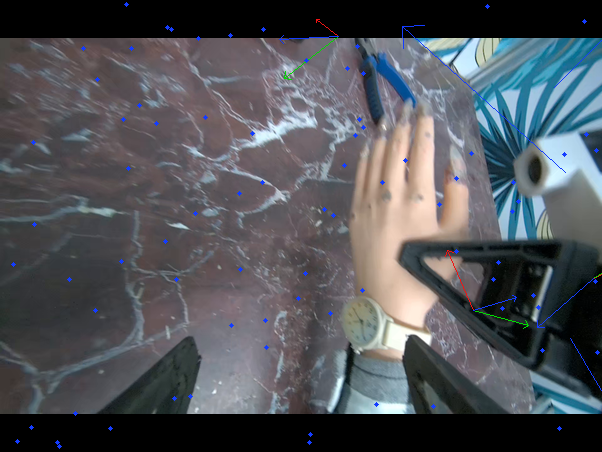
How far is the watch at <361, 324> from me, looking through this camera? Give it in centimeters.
Approximately 16.1 centimeters.
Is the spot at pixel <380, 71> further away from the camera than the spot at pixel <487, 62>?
No
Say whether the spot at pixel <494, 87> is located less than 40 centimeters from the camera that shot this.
No
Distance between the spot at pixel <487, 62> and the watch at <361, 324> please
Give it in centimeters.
74.9 centimeters or so.
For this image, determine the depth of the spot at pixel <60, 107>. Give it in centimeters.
I'd estimate 15.8 centimeters.
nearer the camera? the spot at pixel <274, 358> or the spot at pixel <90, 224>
It's the spot at pixel <90, 224>.
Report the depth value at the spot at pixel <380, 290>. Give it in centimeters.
It's roughly 16.1 centimeters from the lens.
